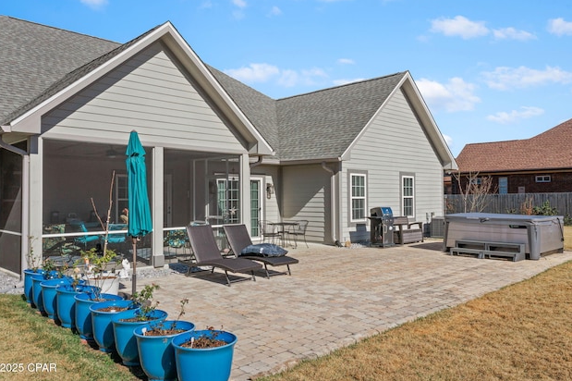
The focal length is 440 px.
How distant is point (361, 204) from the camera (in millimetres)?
15974

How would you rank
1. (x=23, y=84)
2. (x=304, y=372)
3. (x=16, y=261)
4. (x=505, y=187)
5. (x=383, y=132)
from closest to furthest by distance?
(x=304, y=372), (x=16, y=261), (x=23, y=84), (x=383, y=132), (x=505, y=187)

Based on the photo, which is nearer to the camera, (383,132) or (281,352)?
(281,352)

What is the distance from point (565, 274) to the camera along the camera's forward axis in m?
9.76

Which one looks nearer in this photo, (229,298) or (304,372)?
(304,372)

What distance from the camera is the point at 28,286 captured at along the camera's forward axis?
7213mm

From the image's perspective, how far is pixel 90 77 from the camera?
9236 millimetres

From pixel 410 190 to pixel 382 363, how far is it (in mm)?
14471

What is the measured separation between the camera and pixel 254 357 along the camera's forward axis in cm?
483

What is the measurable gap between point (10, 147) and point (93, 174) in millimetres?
6467

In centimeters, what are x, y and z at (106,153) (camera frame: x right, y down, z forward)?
(-566, -118, 1394)

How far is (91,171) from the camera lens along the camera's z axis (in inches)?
588

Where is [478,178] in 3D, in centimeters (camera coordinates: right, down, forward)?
(1377, -89, 3168)

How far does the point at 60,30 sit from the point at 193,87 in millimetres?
7644

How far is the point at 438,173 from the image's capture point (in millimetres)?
19942

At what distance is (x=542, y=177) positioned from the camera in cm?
2894

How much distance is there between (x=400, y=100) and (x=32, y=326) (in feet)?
49.9

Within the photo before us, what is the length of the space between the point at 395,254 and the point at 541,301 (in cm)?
601

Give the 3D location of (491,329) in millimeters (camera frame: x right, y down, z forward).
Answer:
(2696, 1827, 5819)

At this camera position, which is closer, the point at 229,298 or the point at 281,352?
the point at 281,352

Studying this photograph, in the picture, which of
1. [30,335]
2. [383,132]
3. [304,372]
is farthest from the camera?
[383,132]

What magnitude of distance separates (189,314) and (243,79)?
17.0m

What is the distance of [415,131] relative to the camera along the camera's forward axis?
18574 millimetres
